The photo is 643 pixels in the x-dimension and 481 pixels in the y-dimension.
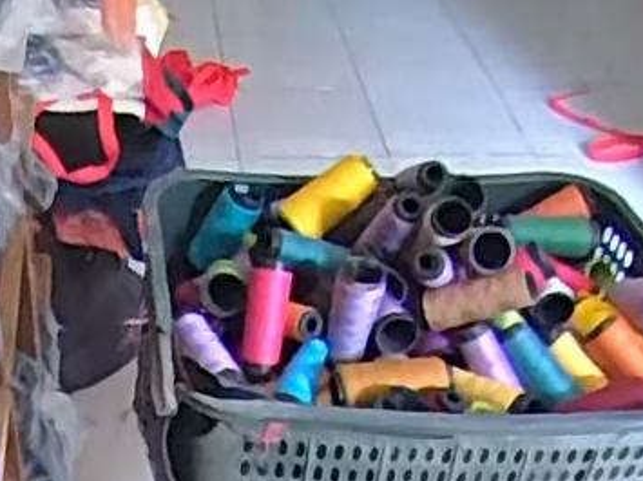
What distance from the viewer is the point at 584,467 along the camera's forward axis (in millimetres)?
1014

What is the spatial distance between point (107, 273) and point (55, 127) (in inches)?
14.29

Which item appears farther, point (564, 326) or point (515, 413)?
point (564, 326)

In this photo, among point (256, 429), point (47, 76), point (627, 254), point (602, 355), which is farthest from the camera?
point (47, 76)

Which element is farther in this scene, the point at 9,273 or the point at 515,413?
the point at 9,273

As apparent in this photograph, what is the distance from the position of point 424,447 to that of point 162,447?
0.23m

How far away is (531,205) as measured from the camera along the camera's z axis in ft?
4.15

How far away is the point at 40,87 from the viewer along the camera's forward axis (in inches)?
66.06

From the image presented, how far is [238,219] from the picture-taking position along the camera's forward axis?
1183 millimetres

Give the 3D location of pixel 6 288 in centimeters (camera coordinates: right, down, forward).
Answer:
(-38.4, 5.8, 131.9)

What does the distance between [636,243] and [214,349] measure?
49.9 centimetres

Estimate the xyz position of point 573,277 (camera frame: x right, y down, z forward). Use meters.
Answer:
(0.275, 0.041, 1.212)

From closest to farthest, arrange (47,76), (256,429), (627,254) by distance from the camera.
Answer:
(256,429)
(627,254)
(47,76)

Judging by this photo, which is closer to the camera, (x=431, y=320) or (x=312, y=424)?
(x=312, y=424)

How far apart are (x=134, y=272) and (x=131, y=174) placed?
0.933 feet

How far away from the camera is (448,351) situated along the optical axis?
1066mm

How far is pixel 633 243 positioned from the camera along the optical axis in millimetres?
1230

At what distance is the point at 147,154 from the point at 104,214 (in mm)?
126

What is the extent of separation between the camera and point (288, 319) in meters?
1.07

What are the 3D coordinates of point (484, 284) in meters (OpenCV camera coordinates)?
(0.153, 0.042, 1.040)

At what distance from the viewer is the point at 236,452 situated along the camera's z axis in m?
0.96

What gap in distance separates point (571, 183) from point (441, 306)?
28.8 cm

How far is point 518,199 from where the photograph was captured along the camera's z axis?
4.225 ft
